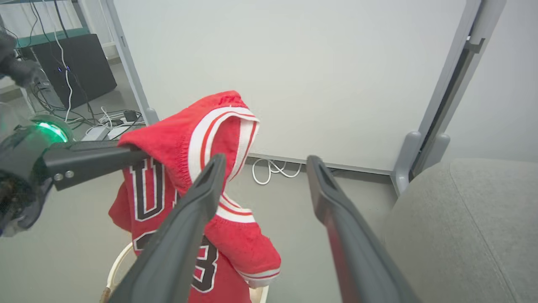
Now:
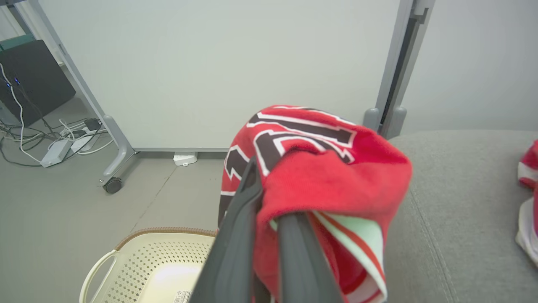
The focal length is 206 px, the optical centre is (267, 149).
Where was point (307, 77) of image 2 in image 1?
[351, 92]
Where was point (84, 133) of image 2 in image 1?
[121, 122]
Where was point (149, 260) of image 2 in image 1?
hidden
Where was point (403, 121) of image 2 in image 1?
[445, 149]
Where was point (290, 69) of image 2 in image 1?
[335, 83]
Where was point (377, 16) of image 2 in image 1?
[432, 40]
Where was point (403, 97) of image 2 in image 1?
[448, 124]
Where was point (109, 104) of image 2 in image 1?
[155, 97]
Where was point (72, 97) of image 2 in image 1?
[113, 89]
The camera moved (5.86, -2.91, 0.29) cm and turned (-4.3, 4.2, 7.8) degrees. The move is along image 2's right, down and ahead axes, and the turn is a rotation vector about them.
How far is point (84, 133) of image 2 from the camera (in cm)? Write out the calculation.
Same point in image 1: (121, 122)
Lens distortion: too large to triangulate
Depth by eye ≈ 110.8 cm
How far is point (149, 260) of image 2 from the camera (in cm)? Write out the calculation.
Same point in image 1: hidden, so can't triangulate
Depth by eye ≈ 51.2 cm
